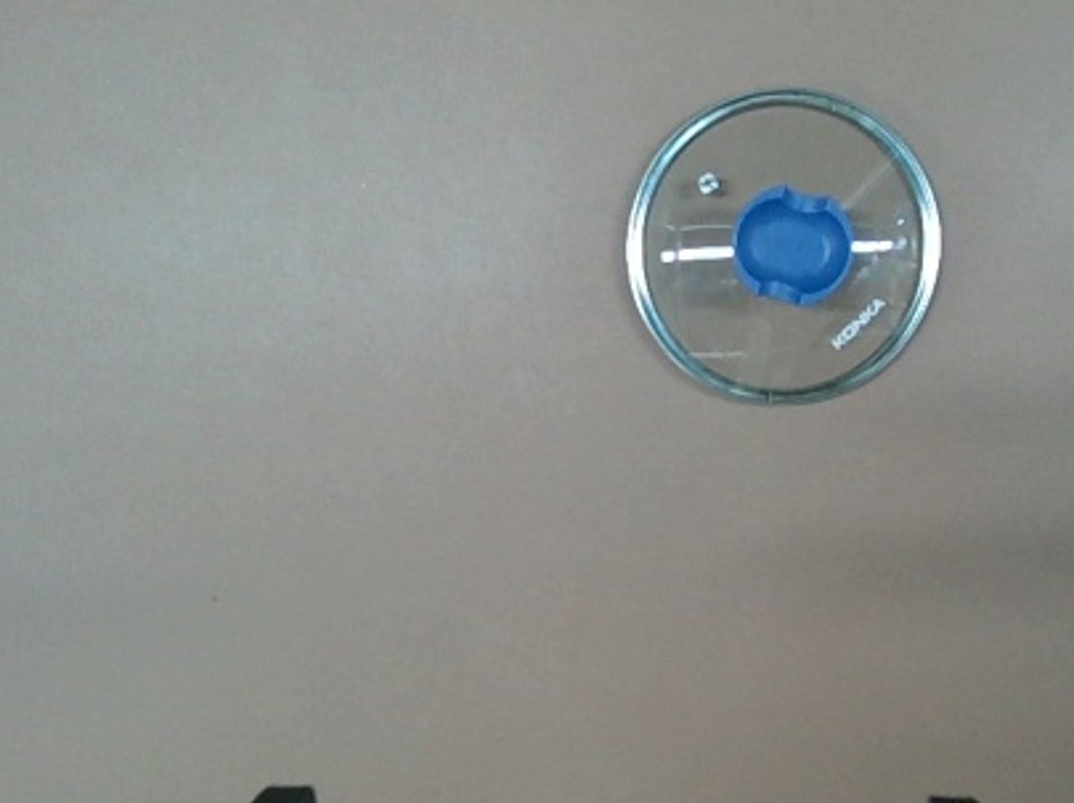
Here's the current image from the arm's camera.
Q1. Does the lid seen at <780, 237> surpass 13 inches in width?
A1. no

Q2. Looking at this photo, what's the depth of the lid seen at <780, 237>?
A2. Close to 527 millimetres.

